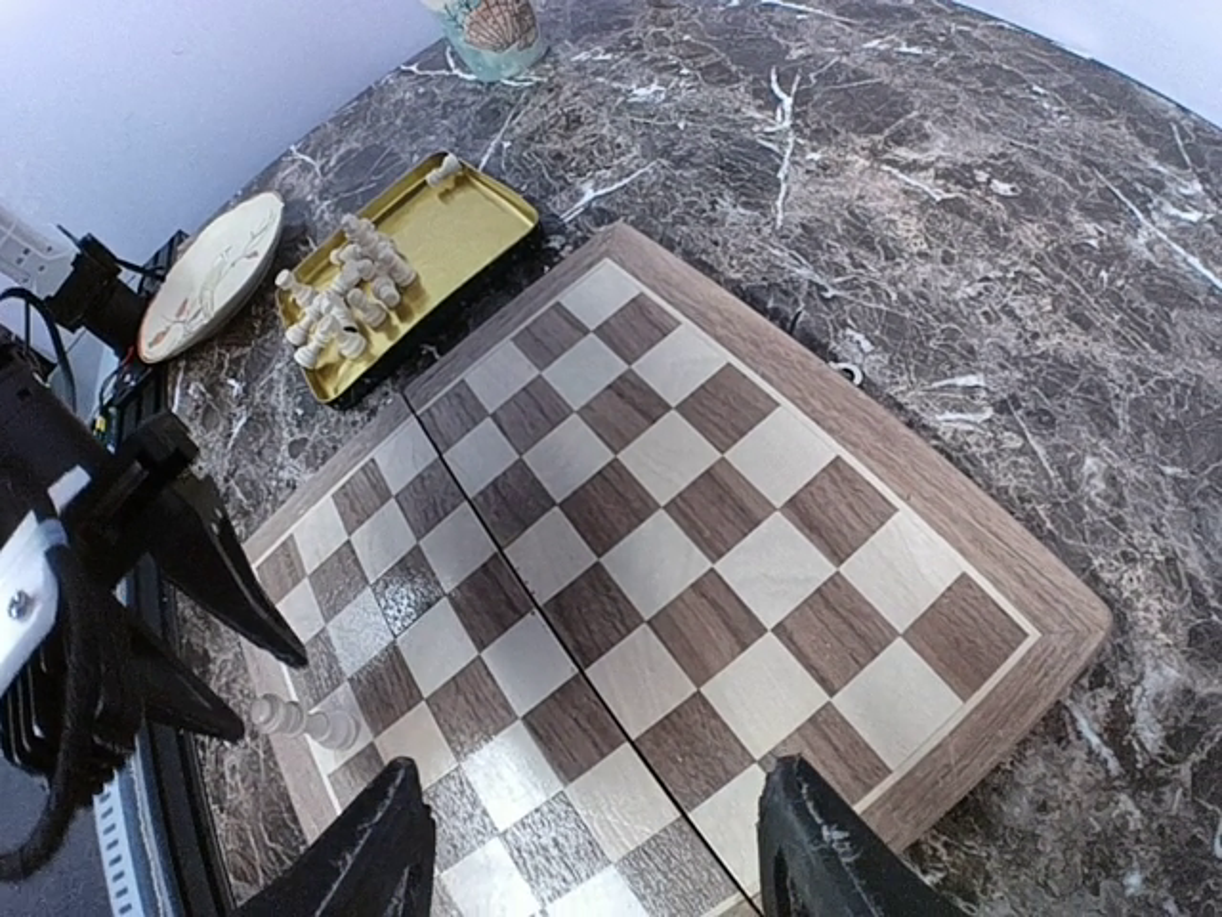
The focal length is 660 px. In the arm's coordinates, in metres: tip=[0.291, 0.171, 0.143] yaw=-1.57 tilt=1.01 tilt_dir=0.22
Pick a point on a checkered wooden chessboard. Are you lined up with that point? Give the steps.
Checkered wooden chessboard: at (736, 602)
Where the gripper would land if lowered vertically: (715, 796)
Gap right in the picture ≈ 0.010 m
Gap up in the picture ≈ 0.064 m
Picture right, in the arm's axes = (cos(yaw), sin(yaw)) = (cos(-1.57), sin(-1.57)) = (0.001, -1.000)
Picture up, in the arm's axes = (-sin(yaw), cos(yaw)) = (1.000, 0.001)
Move = gap right · picture right + gap up · picture up = 0.010 · (0.001, -1.000) + 0.064 · (1.000, 0.001) = (0.064, -0.010) m
New position = tip + move = (0.291, 0.171) + (0.064, -0.010) = (0.355, 0.161) m
Length of the move = √(0.064² + (-0.010)²) = 0.065 m
Lined up (within 0.02 m)? 0.065 ≥ 0.02, so no
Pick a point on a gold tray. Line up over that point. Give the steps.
Gold tray: at (455, 228)
Where the gripper would land if lowered vertically: (715, 796)
Gap right in the picture ≈ -0.148 m
Gap up in the picture ≈ 0.346 m
Picture right, in the arm's axes = (cos(yaw), sin(yaw)) = (cos(-1.57), sin(-1.57)) = (0.001, -1.000)
Picture up, in the arm's axes = (-sin(yaw), cos(yaw)) = (1.000, 0.001)
Move = gap right · picture right + gap up · picture up = -0.148 · (0.001, -1.000) + 0.346 · (1.000, 0.001) = (0.346, 0.148) m
New position = tip + move = (0.291, 0.171) + (0.346, 0.148) = (0.637, 0.319) m
Length of the move = √(0.346² + 0.148²) = 0.376 m
Lined up already (within 0.02 m)? 0.376 ≥ 0.02, so no
